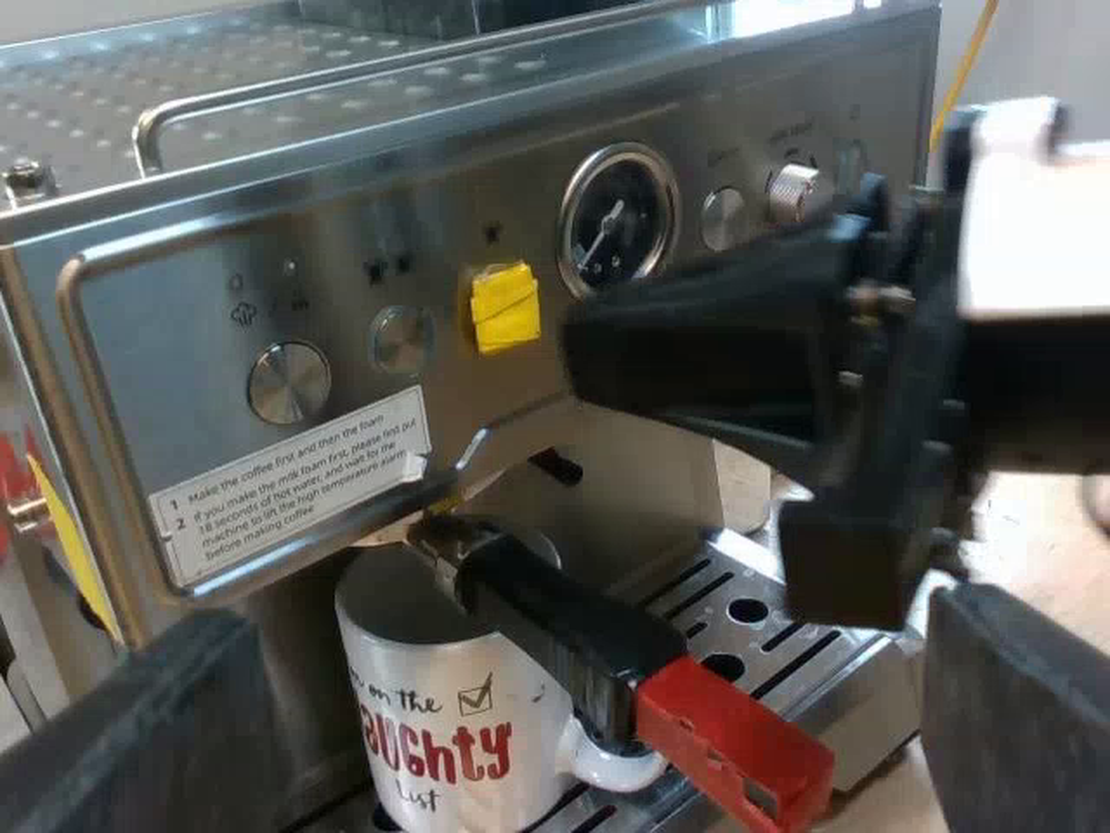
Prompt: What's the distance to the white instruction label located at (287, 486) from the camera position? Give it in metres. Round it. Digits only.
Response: 0.25

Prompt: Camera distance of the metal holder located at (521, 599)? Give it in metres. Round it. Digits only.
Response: 0.29

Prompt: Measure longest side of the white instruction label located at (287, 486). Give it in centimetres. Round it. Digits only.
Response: 7

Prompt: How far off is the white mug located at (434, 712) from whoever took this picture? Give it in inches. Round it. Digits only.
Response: 14

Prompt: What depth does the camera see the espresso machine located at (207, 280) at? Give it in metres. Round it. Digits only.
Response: 0.22

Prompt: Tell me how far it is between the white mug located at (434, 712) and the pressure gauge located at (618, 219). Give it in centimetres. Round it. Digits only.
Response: 18

